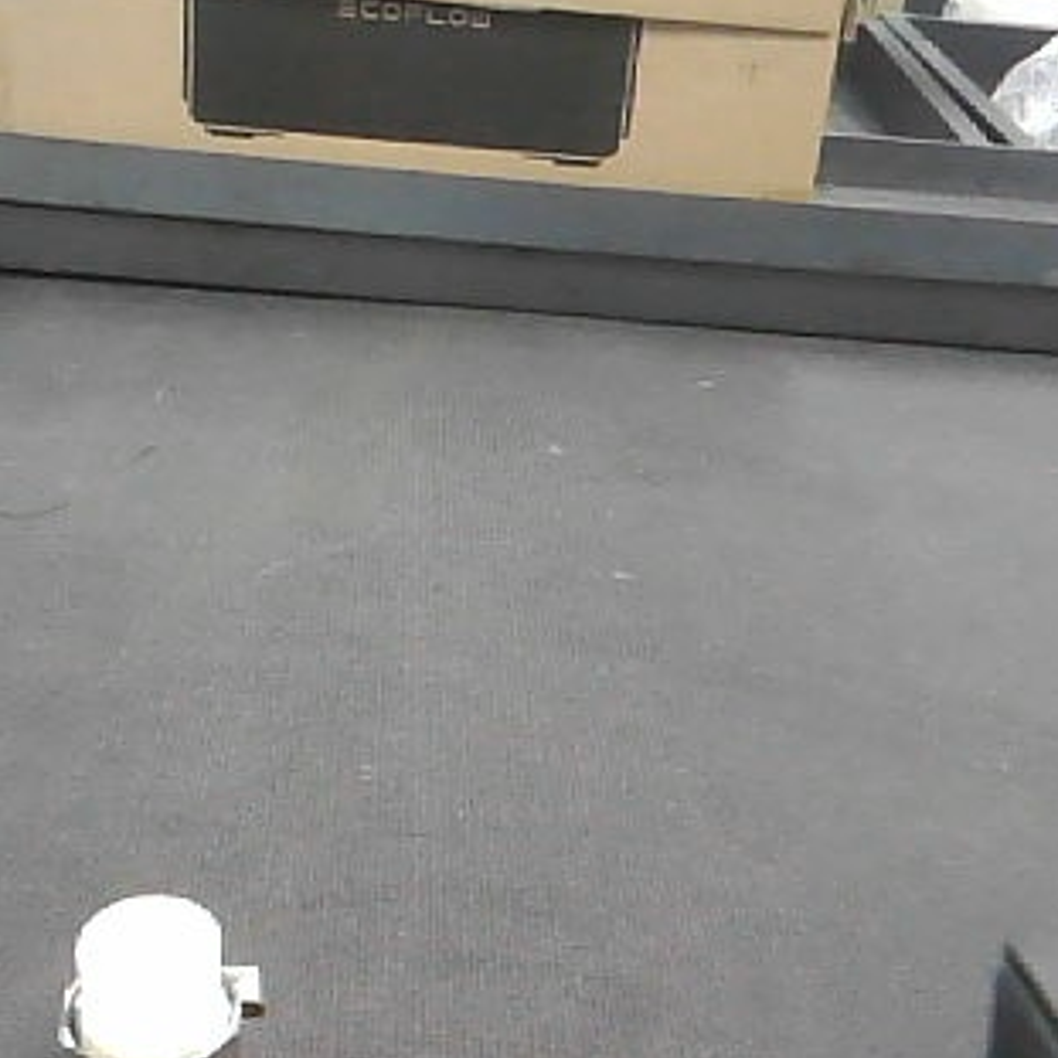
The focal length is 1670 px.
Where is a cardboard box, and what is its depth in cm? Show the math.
Location: (345, 76)
Opposite edges: (393, 169), (407, 0)
Span in pixels = √((407 - 393)² + (169 - 0)²) = 170 px
Physical span ≈ 8.7 cm
Distance from the camera = focal length · physical span / span in pixels = 1670 · 8.7 / 170 = 85.5 cm
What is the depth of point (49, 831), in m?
0.538
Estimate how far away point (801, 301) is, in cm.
94.1
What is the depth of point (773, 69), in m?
0.898
